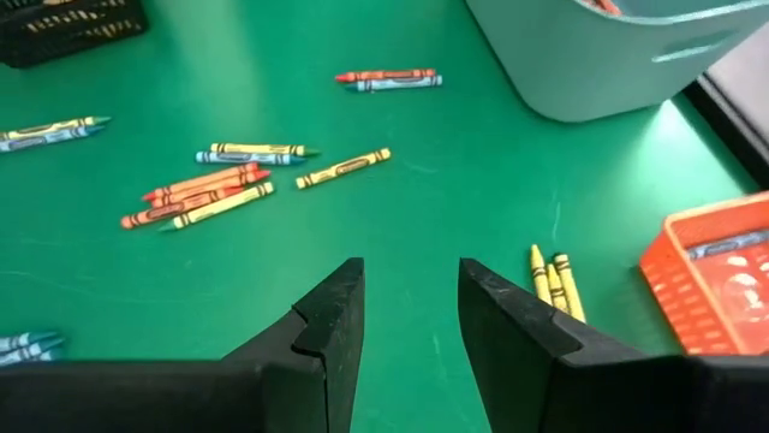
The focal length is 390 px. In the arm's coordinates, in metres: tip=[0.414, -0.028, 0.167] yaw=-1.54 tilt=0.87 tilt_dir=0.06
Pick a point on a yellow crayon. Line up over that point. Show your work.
Yellow crayon: at (262, 190)
Where the gripper would land: (408, 366)
Gap right in the image ≈ -0.110 m
Gap up in the image ≈ 0.127 m
Image right, in the arm's axes = (cos(yaw), sin(yaw)) = (cos(-1.54), sin(-1.54)) = (0.031, -1.000)
Image up, in the arm's axes = (-sin(yaw), cos(yaw)) = (1.000, 0.031)
Move = gap right × image right + gap up × image up = -0.110 × (0.031, -1.000) + 0.127 × (1.000, 0.031) = (0.124, 0.114) m
New position = tip + move = (0.414, -0.028) + (0.124, 0.114) = (0.538, 0.086) m
Distance to move = √(0.124² + 0.114²) = 0.168 m
Lined up already (within 0.02 m)? 0.168 ≥ 0.02, so no
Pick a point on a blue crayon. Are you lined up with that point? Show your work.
Blue crayon: at (430, 82)
Where the gripper would land: (408, 366)
Gap right in the image ≈ 0.028 m
Gap up in the image ≈ 0.243 m
Image right, in the arm's axes = (cos(yaw), sin(yaw)) = (cos(-1.54), sin(-1.54)) = (0.031, -1.000)
Image up, in the arm's axes = (-sin(yaw), cos(yaw)) = (1.000, 0.031)
Move = gap right × image right + gap up × image up = 0.028 × (0.031, -1.000) + 0.243 × (1.000, 0.031) = (0.244, -0.020) m
New position = tip + move = (0.414, -0.028) + (0.244, -0.020) = (0.658, -0.048) m
Distance to move = √(0.244² + (-0.020)²) = 0.245 m
Lined up (within 0.02 m)? 0.245 ≥ 0.02, so no
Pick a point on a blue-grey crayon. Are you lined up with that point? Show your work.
Blue-grey crayon: at (207, 156)
Where the gripper would land: (408, 366)
Gap right in the image ≈ -0.160 m
Gap up in the image ≈ 0.159 m
Image right, in the arm's axes = (cos(yaw), sin(yaw)) = (cos(-1.54), sin(-1.54)) = (0.031, -1.000)
Image up, in the arm's axes = (-sin(yaw), cos(yaw)) = (1.000, 0.031)
Move = gap right × image right + gap up × image up = -0.160 × (0.031, -1.000) + 0.159 × (1.000, 0.031) = (0.154, 0.165) m
New position = tip + move = (0.414, -0.028) + (0.154, 0.165) = (0.568, 0.137) m
Distance to move = √(0.154² + 0.165²) = 0.226 m
Lined up (within 0.02 m)? 0.226 ≥ 0.02, so no
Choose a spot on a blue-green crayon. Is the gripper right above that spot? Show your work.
Blue-green crayon: at (22, 340)
Where the gripper would land: (408, 366)
Gap right in the image ≈ -0.253 m
Gap up in the image ≈ 0.013 m
Image right, in the arm's axes = (cos(yaw), sin(yaw)) = (cos(-1.54), sin(-1.54)) = (0.031, -1.000)
Image up, in the arm's axes = (-sin(yaw), cos(yaw)) = (1.000, 0.031)
Move = gap right × image right + gap up × image up = -0.253 × (0.031, -1.000) + 0.013 × (1.000, 0.031) = (0.005, 0.253) m
New position = tip + move = (0.414, -0.028) + (0.005, 0.253) = (0.419, 0.225) m
Distance to move = √(0.005² + 0.253²) = 0.253 m
Lined up (within 0.02 m)? 0.253 ≥ 0.02, so no
